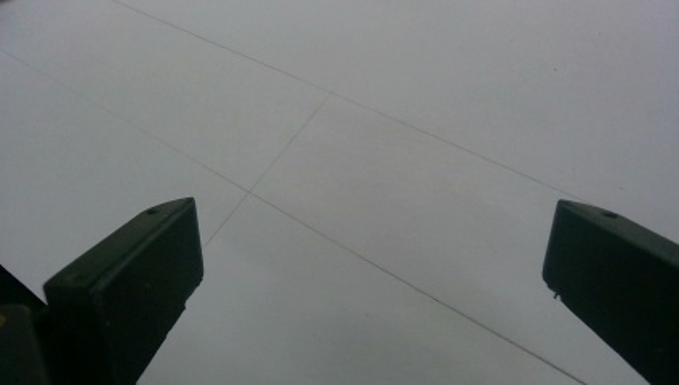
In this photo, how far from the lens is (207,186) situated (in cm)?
21.7

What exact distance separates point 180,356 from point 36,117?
0.21 meters

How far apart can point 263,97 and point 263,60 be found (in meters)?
0.04

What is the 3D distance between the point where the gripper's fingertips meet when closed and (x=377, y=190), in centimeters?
9.8

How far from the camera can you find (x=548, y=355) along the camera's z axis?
0.16m

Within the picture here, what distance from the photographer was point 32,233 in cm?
20.8

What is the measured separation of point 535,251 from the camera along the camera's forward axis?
186 mm

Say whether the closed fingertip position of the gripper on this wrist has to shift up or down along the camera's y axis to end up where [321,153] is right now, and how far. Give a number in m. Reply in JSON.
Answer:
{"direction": "up", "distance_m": 0.031}

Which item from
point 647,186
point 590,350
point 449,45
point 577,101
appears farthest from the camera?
point 449,45

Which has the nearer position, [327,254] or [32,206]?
[327,254]

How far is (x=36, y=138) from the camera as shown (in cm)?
24.3

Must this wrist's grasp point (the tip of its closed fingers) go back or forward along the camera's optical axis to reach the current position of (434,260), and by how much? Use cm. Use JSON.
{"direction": "forward", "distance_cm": 7.5}

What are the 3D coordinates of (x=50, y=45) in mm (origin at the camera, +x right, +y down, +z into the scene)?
(-242, -122, 290)

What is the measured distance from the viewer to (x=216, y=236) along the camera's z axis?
0.659 feet

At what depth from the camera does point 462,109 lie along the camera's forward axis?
0.23 metres

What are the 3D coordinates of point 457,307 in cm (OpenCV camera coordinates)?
(6.0, 5.8, 17.5)

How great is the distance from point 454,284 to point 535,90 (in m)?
0.15

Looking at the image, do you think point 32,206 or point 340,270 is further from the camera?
point 32,206

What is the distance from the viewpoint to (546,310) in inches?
6.78

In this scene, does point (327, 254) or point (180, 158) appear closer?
point (327, 254)

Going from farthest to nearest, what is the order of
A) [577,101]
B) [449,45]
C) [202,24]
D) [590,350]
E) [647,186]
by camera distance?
[202,24]
[449,45]
[577,101]
[647,186]
[590,350]

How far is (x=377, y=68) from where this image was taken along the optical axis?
0.26 m

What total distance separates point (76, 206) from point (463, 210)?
0.775ft

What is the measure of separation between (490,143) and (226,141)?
172 millimetres

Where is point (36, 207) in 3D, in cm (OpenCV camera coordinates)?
(-19.0, 1.0, 21.7)

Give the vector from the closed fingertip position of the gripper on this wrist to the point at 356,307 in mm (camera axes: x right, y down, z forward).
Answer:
(0, 52, 66)

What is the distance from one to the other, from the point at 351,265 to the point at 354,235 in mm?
18
